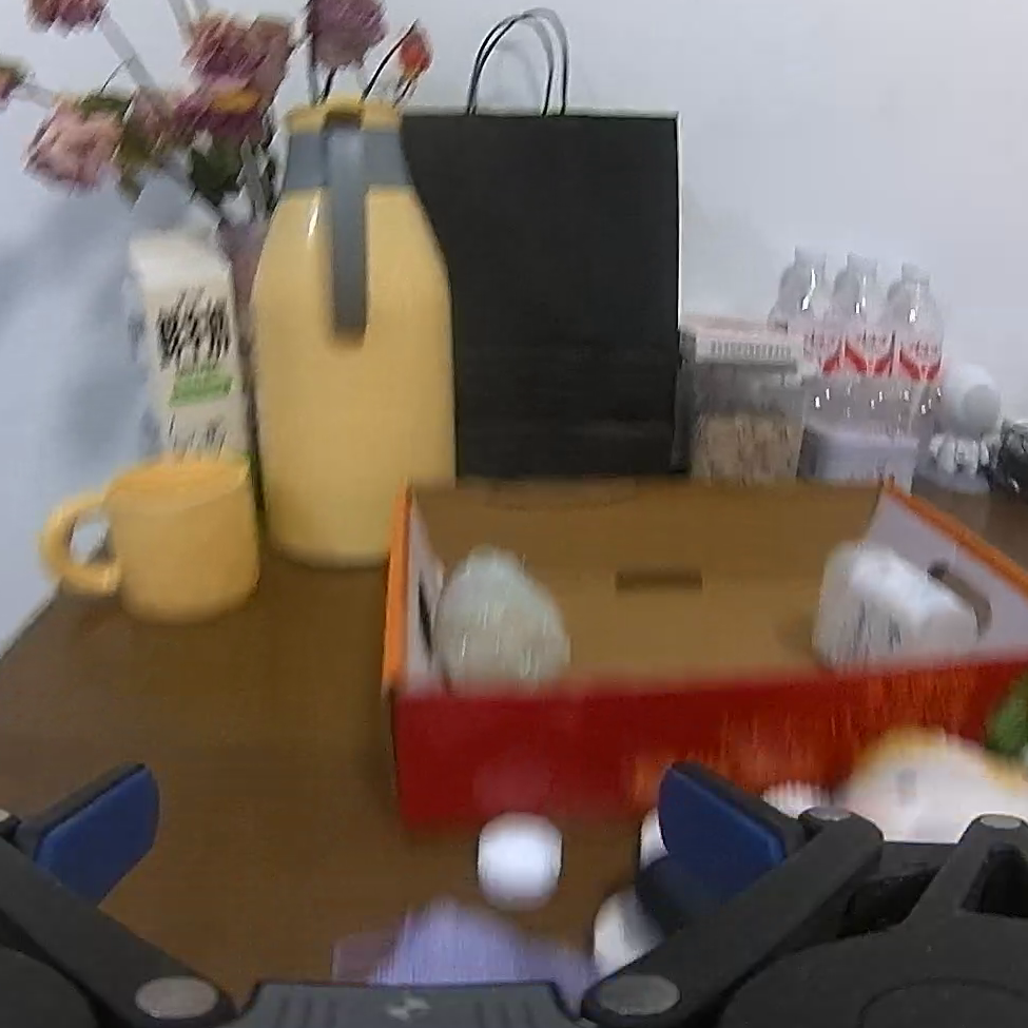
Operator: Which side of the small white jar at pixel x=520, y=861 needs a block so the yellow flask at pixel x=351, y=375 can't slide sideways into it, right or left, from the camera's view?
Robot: left
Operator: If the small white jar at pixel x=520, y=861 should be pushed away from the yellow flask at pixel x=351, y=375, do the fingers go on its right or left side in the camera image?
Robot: left
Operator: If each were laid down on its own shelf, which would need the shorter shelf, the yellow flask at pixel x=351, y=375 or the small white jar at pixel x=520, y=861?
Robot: the small white jar
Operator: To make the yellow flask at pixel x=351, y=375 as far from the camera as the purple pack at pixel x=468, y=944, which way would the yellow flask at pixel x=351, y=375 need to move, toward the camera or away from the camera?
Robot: toward the camera
